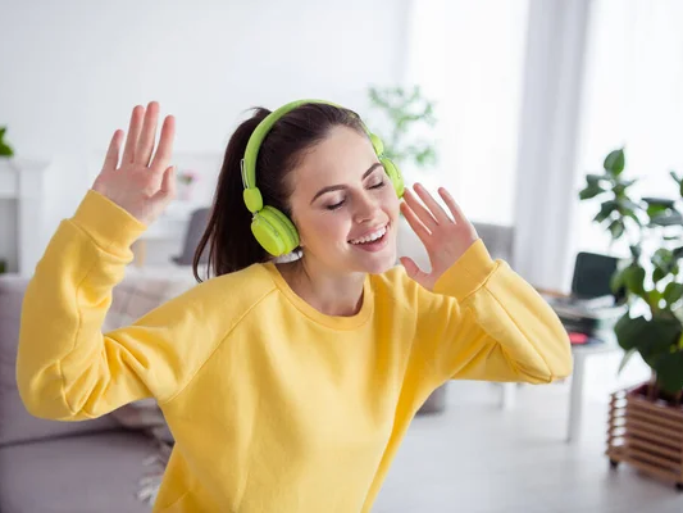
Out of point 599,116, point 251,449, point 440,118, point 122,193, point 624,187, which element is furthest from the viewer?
point 440,118

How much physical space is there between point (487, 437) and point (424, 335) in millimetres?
2087

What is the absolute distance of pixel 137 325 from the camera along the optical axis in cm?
102

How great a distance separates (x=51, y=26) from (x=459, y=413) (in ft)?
13.0

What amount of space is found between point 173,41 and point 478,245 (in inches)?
201

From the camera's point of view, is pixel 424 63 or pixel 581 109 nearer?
pixel 581 109

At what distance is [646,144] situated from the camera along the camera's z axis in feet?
12.5

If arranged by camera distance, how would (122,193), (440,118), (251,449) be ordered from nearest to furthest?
(122,193) < (251,449) < (440,118)

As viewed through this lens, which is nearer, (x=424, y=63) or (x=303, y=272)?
(x=303, y=272)

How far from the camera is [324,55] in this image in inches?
246

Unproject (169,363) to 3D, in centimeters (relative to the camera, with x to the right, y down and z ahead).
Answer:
(-22, 14, 100)

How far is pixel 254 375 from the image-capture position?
3.52 feet

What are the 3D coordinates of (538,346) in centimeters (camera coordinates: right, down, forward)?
(30, 14, 118)

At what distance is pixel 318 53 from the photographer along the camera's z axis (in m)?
6.23

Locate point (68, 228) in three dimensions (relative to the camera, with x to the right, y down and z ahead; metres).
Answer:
(-0.31, -0.03, 0.88)

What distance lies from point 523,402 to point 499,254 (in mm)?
721

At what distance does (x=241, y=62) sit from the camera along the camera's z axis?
6.00m

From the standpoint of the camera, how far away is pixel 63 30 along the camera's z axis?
18.0ft

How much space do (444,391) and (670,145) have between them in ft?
5.28

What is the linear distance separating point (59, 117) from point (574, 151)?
355cm

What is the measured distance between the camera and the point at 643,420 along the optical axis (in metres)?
2.84

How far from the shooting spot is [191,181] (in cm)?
576

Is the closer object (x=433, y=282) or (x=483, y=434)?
(x=433, y=282)
